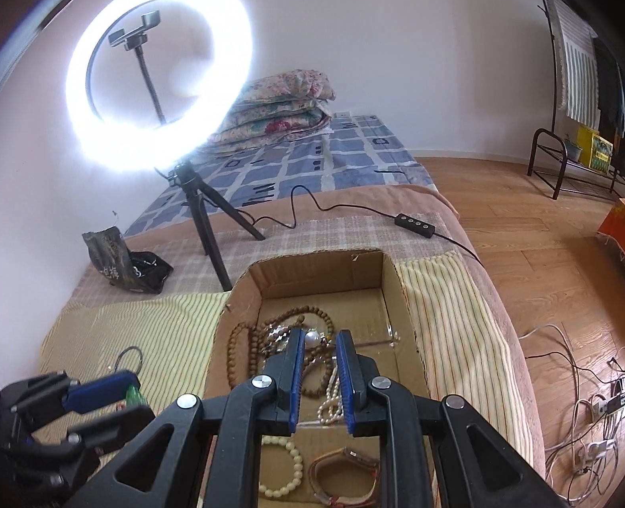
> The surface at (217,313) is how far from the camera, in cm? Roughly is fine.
About 32 centimetres
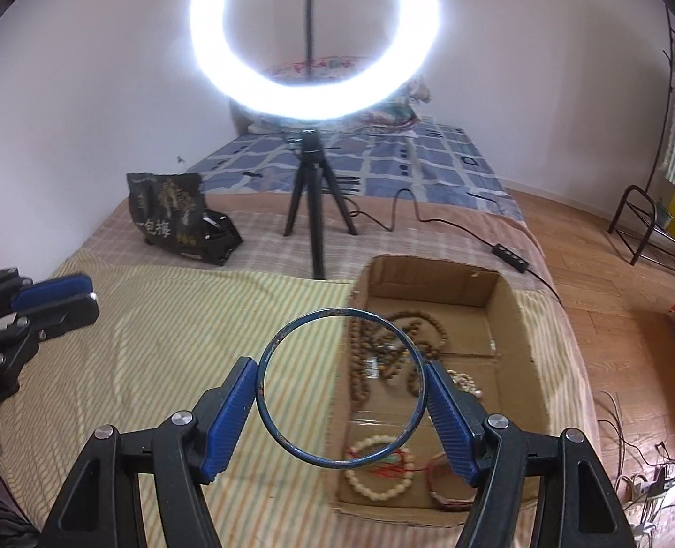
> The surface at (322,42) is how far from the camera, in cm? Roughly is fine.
About 112 centimetres
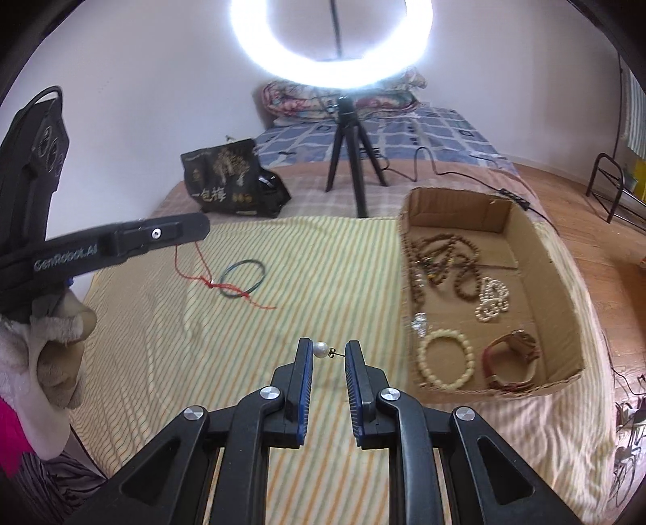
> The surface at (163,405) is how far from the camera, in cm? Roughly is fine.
About 22 centimetres
